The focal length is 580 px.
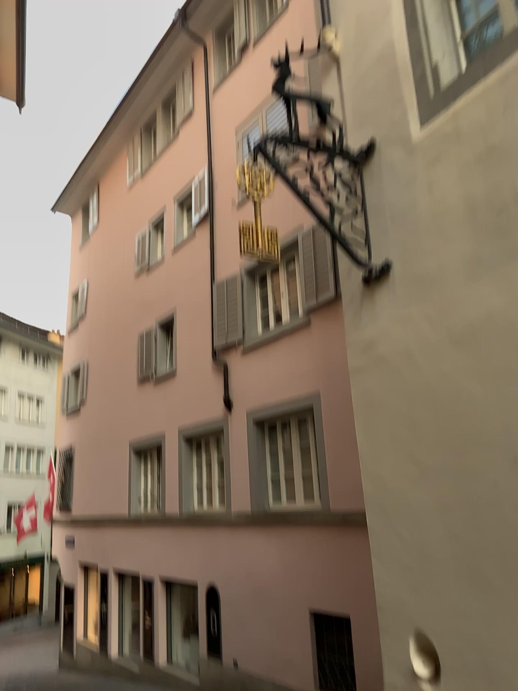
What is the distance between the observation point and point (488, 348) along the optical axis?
2.97m

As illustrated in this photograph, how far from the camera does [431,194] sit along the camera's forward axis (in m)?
3.38

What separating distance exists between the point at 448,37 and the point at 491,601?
3290mm

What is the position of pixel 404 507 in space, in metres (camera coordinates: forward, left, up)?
(3.45, -0.86, -0.98)

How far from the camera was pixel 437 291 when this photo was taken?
3312 mm

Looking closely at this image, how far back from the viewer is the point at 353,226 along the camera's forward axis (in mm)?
4059

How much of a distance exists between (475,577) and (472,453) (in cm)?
62

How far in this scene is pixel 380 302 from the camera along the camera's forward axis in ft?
12.4

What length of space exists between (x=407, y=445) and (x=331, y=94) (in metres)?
2.61

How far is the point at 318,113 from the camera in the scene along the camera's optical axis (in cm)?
394

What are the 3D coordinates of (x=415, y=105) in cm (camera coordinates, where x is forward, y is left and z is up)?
(358, -96, 148)

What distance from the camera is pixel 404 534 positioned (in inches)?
135

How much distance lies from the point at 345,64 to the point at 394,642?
12.9 ft

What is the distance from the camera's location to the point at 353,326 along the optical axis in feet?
13.2

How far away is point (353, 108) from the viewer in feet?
13.6

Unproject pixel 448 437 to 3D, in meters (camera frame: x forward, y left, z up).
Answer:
(3.17, -1.03, -0.52)
